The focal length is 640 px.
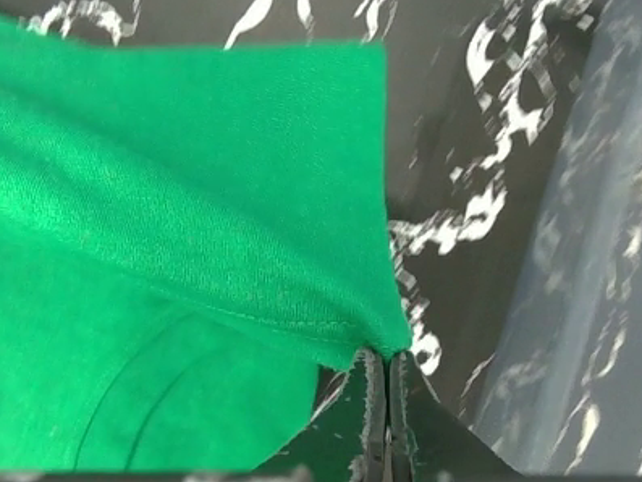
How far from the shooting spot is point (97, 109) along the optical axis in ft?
0.81

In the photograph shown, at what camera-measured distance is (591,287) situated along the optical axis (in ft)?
1.01

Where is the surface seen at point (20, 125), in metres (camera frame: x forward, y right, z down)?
(0.231, -0.102, -0.039)

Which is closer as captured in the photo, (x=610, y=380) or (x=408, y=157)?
(x=408, y=157)

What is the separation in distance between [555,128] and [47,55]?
0.737ft

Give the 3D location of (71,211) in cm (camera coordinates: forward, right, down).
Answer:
(22.7, -8.4, -1.0)

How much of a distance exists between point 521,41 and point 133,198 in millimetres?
197

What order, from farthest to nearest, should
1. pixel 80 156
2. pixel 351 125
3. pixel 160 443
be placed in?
pixel 351 125
pixel 160 443
pixel 80 156

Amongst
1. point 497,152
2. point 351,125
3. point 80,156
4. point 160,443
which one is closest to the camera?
point 80,156

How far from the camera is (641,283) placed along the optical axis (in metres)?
0.32

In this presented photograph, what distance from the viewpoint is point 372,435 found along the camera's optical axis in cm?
9.2

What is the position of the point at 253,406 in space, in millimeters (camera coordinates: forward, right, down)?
(257, -27, 67)

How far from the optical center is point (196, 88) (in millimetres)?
261

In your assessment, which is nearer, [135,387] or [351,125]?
[135,387]

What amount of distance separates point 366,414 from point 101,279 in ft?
0.57

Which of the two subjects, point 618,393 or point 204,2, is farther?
point 618,393

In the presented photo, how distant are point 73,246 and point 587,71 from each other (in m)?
0.25

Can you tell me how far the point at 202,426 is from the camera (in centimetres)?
25.3

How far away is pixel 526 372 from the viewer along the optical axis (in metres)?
0.30

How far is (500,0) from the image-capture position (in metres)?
0.30

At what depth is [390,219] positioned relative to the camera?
0.28m

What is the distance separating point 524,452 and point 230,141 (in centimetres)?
19.8

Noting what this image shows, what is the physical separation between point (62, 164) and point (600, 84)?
25.2cm
